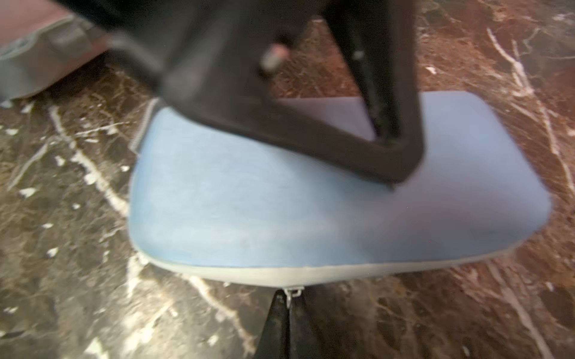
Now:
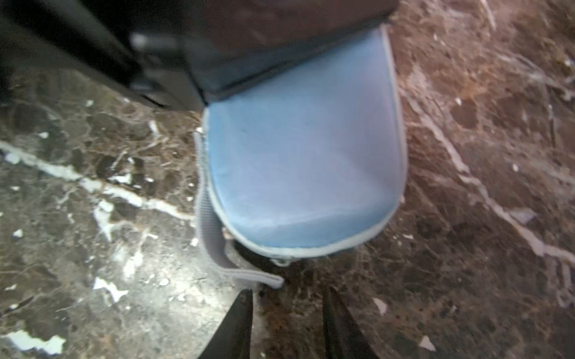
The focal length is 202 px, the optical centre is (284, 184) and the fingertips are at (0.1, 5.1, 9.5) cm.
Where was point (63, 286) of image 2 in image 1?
[57, 333]
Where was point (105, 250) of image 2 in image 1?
[119, 307]
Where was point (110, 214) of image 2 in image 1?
[143, 268]
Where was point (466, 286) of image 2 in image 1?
out of view
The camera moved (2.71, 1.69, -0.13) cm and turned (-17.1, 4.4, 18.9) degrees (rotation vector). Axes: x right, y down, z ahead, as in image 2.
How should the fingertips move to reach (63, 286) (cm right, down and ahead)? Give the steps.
In image 1: (57, 333)
Lens distortion: small
Without the rotation = (57, 333) rotated by (17.1, -4.4, -18.9) degrees = (115, 318)
Shift in x = 115 − 63 = 52 px
Pixels from centre = 115 − 284 = -169 px
Depth = (focal length × move right − pixels from centre × move ahead) / shift = (202 × 2.71 − (-169) × (-0.13)) / 52 = (547.42 − 21.97) / 52 = 525.45 / 52 = 10.1 cm
Right of the camera ≈ -11.1 cm
Down from the camera ≈ 4.8 cm
Offset = (right, down, depth) − fingertips = (-11.1, 4.8, 10.1) − (0.1, 5.1, 9.5) = (-11.2, -0.3, 0.6) cm
Would the fingertips close on that exact spot? no
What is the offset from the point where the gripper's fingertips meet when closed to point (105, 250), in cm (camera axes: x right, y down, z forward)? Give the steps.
In image 1: (119, 307)
Lens distortion: small
Without the rotation = (119, 307) rotated by (17.1, -4.4, -18.9) degrees = (156, 282)
Shift in x = 156 − 105 = 51 px
Pixels from centre = 156 − 284 = -128 px
Depth = (focal length × move right − pixels from centre × move ahead) / shift = (202 × 2.71 − (-128) × (-0.13)) / 51 = (547.42 − 16.64) / 51 = 530.78 / 51 = 10.4 cm
Right of the camera ≈ -9.3 cm
Down from the camera ≈ 3.2 cm
Offset = (right, down, depth) − fingertips = (-9.3, 3.2, 10.4) − (0.1, 5.1, 9.5) = (-9.4, -1.9, 0.9) cm
Would the fingertips close on that exact spot? no
